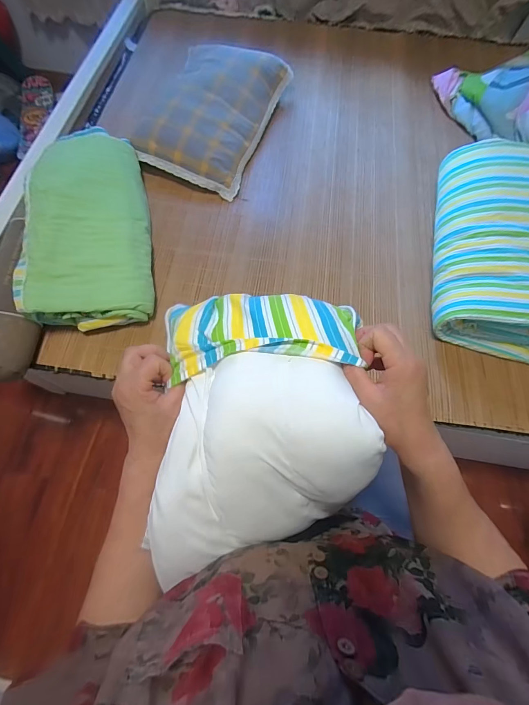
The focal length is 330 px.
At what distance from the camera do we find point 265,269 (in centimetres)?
83.5

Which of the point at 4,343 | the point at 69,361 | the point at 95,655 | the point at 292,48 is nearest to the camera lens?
the point at 95,655

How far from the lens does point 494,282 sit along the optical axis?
2.339ft

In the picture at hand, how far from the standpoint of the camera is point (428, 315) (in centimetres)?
80.1

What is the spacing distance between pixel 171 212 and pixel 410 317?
68.5 centimetres

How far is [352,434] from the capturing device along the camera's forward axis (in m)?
0.288

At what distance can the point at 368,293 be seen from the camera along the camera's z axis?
82.7cm

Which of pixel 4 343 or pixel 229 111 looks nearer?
pixel 4 343

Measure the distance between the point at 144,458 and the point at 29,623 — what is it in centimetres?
98.6

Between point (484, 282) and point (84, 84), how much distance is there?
1.268 metres

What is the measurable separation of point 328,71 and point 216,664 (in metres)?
1.531

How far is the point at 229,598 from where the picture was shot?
27.0 cm

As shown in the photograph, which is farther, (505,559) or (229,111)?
(229,111)

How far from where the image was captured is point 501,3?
116.5 centimetres

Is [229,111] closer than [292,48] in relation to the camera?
Yes

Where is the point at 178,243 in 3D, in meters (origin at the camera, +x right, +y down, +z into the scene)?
(-0.228, -0.289, 0.860)

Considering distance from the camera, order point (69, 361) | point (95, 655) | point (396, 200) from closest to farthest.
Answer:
point (95, 655), point (69, 361), point (396, 200)

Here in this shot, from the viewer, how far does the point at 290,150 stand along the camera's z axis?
1011mm

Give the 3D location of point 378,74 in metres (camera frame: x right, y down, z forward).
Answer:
(0.405, -0.988, 1.159)

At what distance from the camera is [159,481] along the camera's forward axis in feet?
1.098

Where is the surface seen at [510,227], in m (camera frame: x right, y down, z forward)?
(0.567, -0.289, 0.751)

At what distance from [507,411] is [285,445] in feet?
2.160

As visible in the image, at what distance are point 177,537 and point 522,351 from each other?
0.829m
